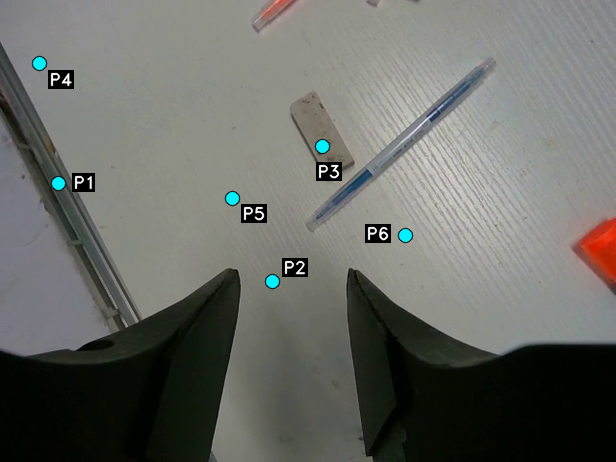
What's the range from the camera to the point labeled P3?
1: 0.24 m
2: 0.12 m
1
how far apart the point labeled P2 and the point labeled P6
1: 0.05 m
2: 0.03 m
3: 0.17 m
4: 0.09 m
4
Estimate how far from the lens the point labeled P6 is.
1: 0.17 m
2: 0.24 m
2
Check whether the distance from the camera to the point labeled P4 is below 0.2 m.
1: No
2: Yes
1
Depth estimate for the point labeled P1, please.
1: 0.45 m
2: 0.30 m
2
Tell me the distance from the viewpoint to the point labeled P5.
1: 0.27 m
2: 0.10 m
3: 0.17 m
1
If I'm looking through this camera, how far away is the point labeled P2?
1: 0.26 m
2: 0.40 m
1
